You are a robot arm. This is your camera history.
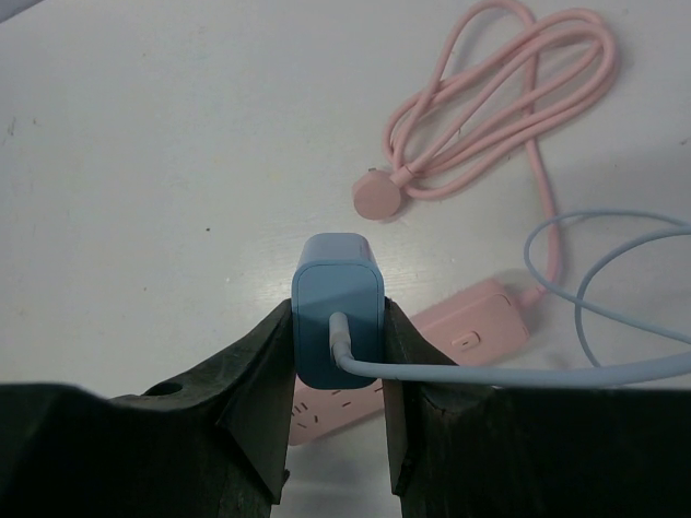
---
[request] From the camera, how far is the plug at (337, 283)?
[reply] 4.9 inches from the camera.
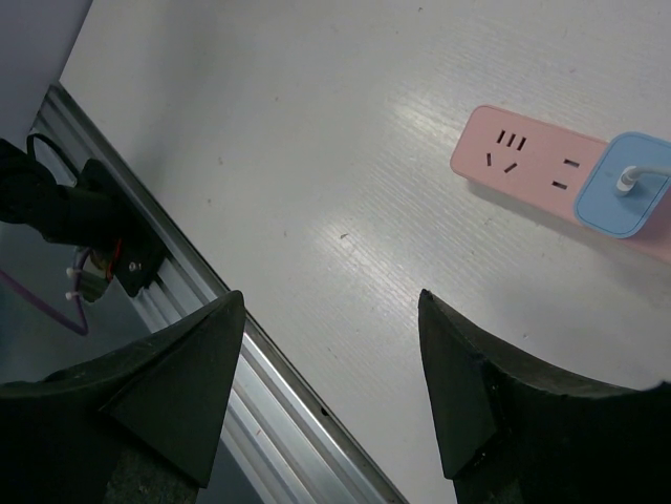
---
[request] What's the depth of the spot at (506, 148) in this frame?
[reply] Close to 9.4 inches.
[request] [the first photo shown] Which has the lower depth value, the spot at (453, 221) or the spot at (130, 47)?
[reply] The spot at (453, 221) is nearer the lens.
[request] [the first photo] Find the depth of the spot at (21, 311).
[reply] I'd say 20.8 inches.
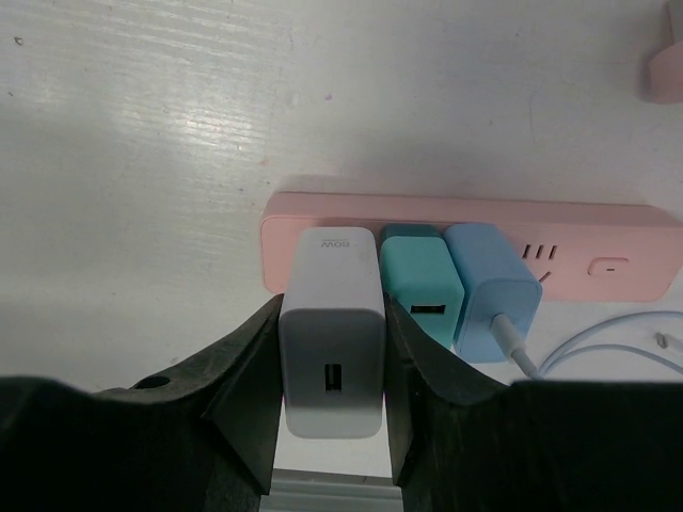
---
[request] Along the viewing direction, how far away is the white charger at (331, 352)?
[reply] Approximately 4.8 inches.
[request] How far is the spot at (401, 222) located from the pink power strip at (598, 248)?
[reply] Around 3.7 inches, point to point.
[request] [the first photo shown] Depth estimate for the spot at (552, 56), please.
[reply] Approximately 12.2 inches.
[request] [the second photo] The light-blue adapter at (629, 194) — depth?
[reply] Roughly 6.6 inches from the viewpoint.
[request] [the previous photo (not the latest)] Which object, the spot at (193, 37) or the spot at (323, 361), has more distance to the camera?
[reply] The spot at (193, 37) is further.
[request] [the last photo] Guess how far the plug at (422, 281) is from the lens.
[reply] The depth is 6.0 inches.
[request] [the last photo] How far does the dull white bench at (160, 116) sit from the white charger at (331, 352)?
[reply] 5.1 inches
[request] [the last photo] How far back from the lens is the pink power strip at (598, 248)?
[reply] About 7.6 inches from the camera.
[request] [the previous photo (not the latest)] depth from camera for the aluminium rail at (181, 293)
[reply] Close to 16.3 inches.
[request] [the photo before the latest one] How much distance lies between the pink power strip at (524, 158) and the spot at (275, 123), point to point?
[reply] About 8.9 inches, straight-line.
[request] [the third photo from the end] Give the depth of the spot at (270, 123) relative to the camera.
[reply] Roughly 16.1 inches from the viewpoint.
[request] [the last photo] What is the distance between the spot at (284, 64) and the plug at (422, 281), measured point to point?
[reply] Just about 4.1 inches.
